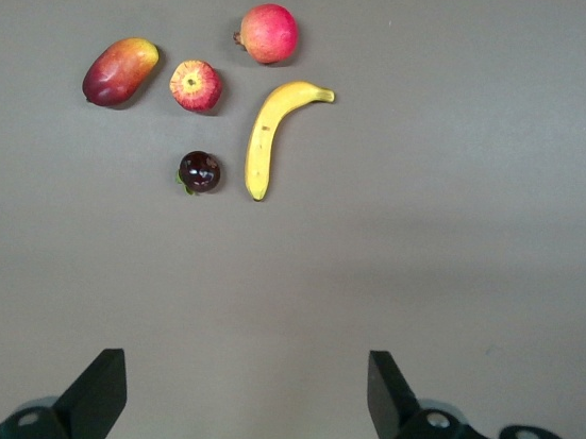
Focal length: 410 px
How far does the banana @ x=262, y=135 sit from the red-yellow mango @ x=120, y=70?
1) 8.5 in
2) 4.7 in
1
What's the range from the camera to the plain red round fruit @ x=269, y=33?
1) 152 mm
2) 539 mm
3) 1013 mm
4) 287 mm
2
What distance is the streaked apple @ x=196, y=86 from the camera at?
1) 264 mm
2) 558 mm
2
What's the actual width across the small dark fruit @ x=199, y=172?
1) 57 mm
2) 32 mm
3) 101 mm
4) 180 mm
1
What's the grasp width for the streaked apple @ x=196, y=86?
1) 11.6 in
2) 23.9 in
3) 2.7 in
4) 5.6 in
3
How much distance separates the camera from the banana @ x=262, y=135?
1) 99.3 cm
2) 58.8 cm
2
